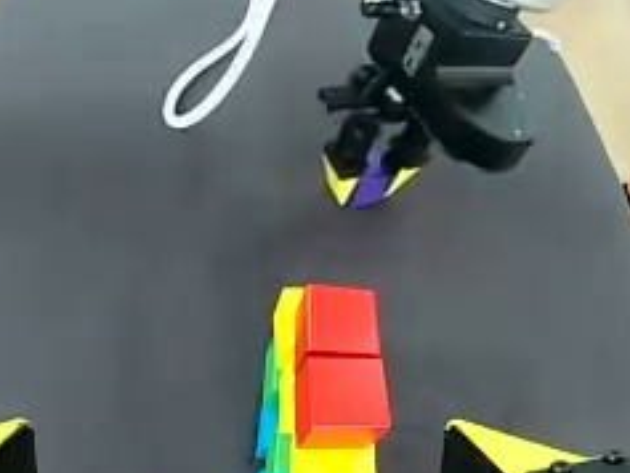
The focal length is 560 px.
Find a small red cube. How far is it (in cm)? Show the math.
Position in the image: (338, 386)
Edge pixels: (296, 401), (389, 401)
Size in pixels = 389 − 296 = 93 px
Real size ≈ 3.5 cm
Depth = focal length × real size ÷ size in pixels = 560 × 3.5 ÷ 93 = 21.1 cm
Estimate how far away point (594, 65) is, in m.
2.094
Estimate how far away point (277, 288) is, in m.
0.364
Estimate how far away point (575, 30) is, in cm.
228.1
